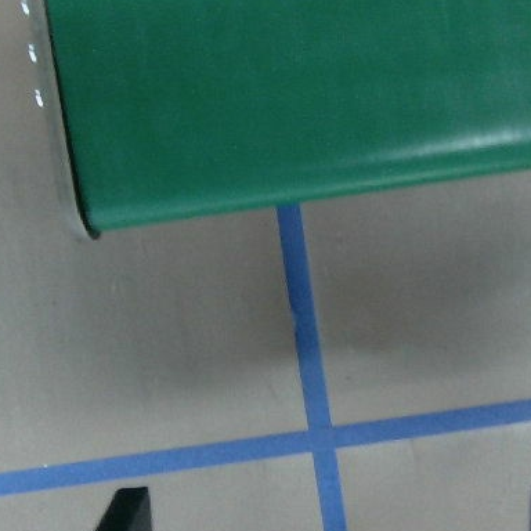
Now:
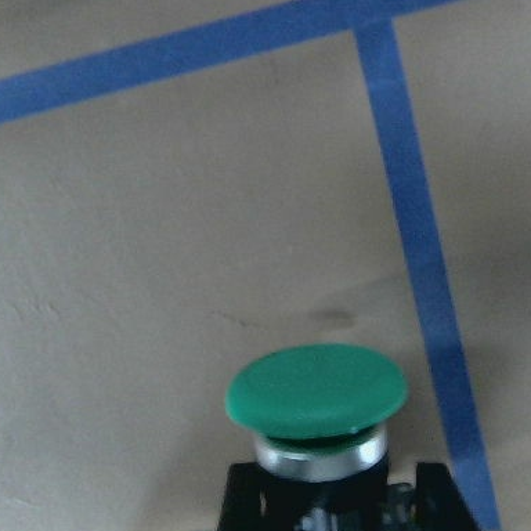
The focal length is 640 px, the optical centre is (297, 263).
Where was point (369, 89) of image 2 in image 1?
[320, 482]
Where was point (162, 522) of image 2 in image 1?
out of view
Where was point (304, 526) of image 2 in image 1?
out of view
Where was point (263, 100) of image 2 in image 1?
[257, 482]
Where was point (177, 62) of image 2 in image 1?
[209, 456]
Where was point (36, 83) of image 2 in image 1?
[125, 458]
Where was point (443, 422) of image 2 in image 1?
out of view
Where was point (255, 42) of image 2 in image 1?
[256, 449]
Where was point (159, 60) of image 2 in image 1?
[199, 453]
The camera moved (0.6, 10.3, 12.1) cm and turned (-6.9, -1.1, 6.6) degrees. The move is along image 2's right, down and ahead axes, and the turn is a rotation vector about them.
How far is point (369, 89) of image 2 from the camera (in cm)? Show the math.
Match in image 1: (320, 482)
Lens distortion: small
Corrected for the turn = (320, 482) rotated by (6.9, 1.1, -6.6) degrees = (351, 395)
Shift in y = 395 - 89 = 306 px
Pixels from centre = 395 - 263 = 132 px
Depth = (focal length * move down - pixels from centre * move ahead) / shift = (640 * 10.3 - 132 * 12.1) / 306 = (6592 - 1597.2) / 306 = 4994.8 / 306 = 16.3 cm
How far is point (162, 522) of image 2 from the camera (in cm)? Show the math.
Match in image 1: out of view, so can't triangulate
Depth ≈ 18.4 cm
